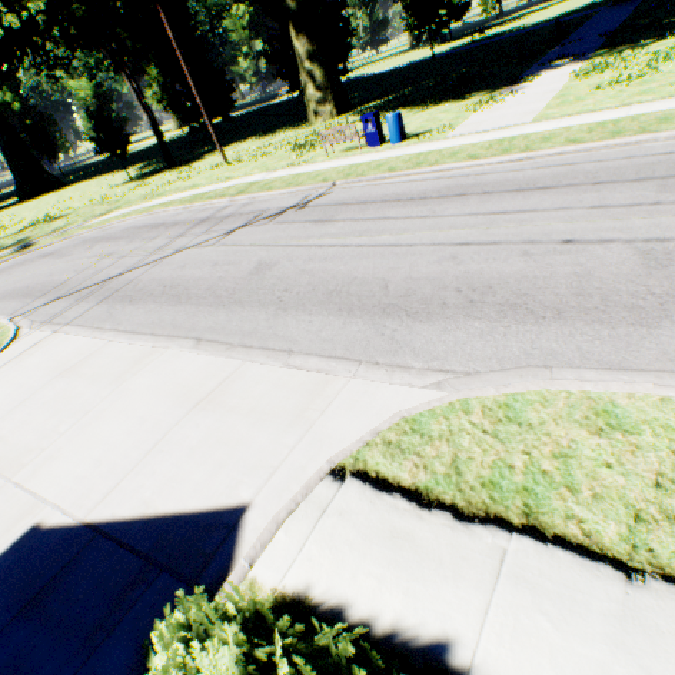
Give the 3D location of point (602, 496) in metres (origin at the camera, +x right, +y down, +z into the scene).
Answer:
(2.23, 1.34, 3.65)

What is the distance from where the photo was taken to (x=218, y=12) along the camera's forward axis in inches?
2731

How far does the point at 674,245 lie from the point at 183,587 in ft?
25.7

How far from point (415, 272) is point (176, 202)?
1669cm

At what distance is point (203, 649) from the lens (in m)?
3.17

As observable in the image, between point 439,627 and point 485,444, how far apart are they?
184 centimetres

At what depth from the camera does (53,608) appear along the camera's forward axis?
15.0ft

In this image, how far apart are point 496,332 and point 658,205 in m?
4.36

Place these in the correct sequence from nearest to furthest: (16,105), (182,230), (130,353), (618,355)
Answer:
(618,355) < (130,353) < (182,230) < (16,105)

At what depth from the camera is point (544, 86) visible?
763 inches

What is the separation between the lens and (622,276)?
21.0 feet

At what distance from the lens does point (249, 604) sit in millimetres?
3474

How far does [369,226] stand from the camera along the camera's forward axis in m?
11.4

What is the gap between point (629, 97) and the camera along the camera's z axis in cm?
1406

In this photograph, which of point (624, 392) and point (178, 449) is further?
point (178, 449)

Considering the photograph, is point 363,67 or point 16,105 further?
point 16,105

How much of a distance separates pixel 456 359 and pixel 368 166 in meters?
12.1

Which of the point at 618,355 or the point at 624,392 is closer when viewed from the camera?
the point at 624,392

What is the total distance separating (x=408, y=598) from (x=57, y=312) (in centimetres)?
1308

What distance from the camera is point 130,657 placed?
12.7ft

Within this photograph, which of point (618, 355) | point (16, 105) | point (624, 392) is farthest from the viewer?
point (16, 105)

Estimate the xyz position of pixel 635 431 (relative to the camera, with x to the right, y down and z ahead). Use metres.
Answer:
(2.78, 0.88, 4.09)

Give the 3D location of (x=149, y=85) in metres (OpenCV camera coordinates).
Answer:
(-23.52, -31.52, 61.54)
